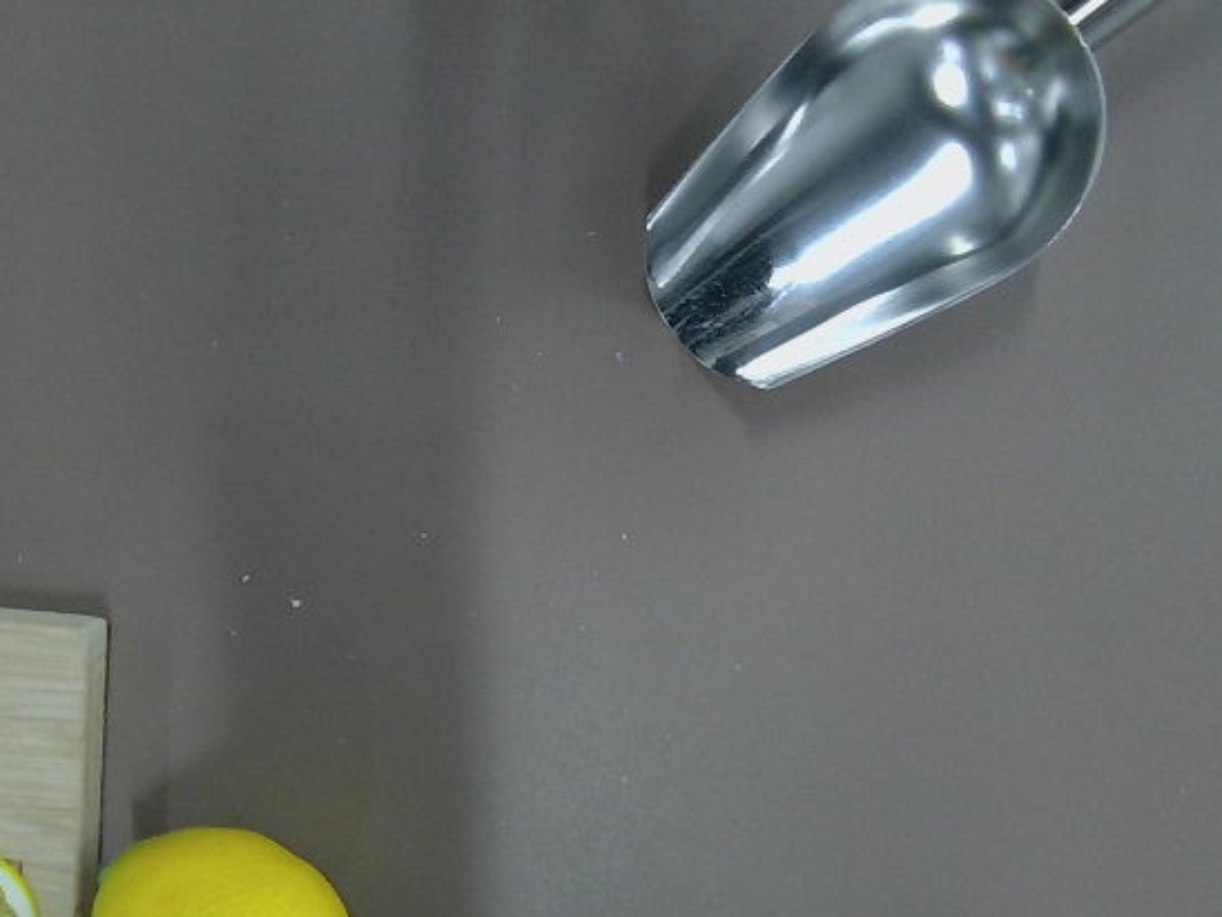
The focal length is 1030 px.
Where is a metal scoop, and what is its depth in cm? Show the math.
Location: (881, 172)
Opposite edges: (844, 10), (1063, 229)
Size in the image = √((1063 − 844)² + (229 − 10)²) = 310 px
Physical size ≈ 9.6 cm
Depth = focal length × physical size ÷ size in the image = 1030 × 9.6 ÷ 310 = 31.9 cm
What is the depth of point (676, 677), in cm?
36.6
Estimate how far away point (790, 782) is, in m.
0.368
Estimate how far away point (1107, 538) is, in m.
0.361
